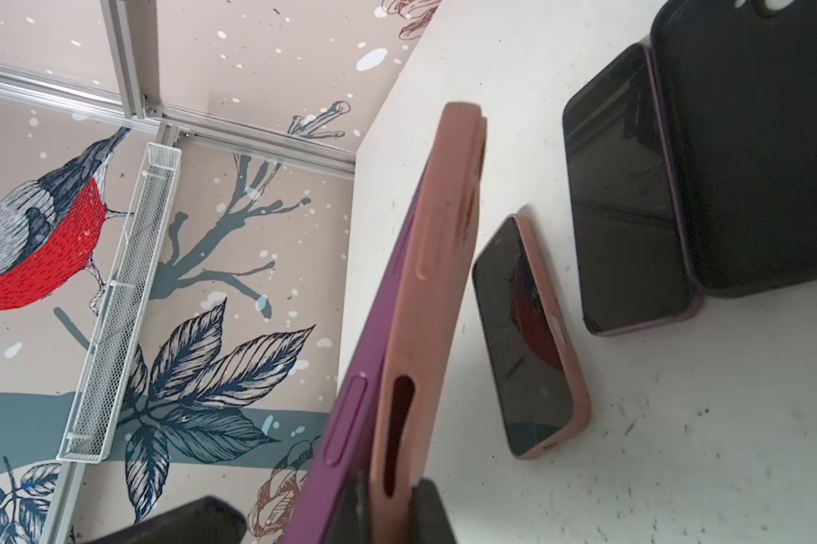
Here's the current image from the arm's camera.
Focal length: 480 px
Between the pink phone case near <447, 210> and the purple-edged phone near <347, 442>, the one that comes first in depth is the purple-edged phone.
The 3D distance between the pink phone case near <447, 210> and the purple-edged phone near <347, 442> comes to 55 millimetres.
The range from the camera to the small dark phone near <637, 287> is 247 millimetres.
The maximum extent of the small dark phone near <637, 287> is roughly 147 millimetres.
